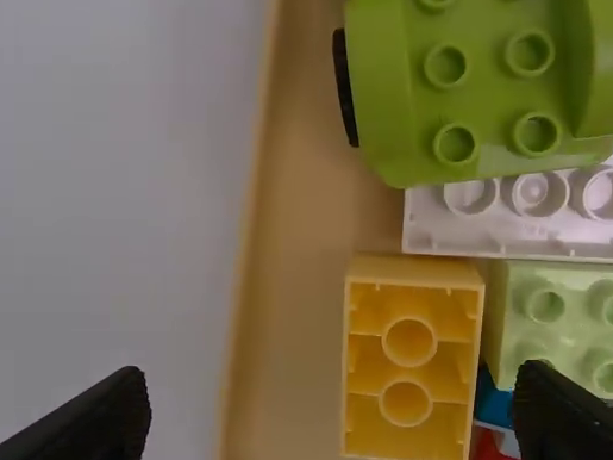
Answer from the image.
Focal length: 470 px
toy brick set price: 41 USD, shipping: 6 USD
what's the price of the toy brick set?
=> 41 USD
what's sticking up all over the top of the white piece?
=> round raised studs
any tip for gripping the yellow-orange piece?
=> Grip it by its outer side walls and keep clear of the pieces next to it.
How far from the camera would you say the hollow-side-up block at (408,360) is?
=> 117mm
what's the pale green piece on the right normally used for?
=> building toy structures
Can you tell if the pale green block at (571,329) is more than 200mm away from the camera? (Y/N)
=> N
the depth at the surface at (321,57)?
=> 130mm
How distant is the pale green block at (571,329) from the hollow-side-up block at (408,360)?
=> 42mm
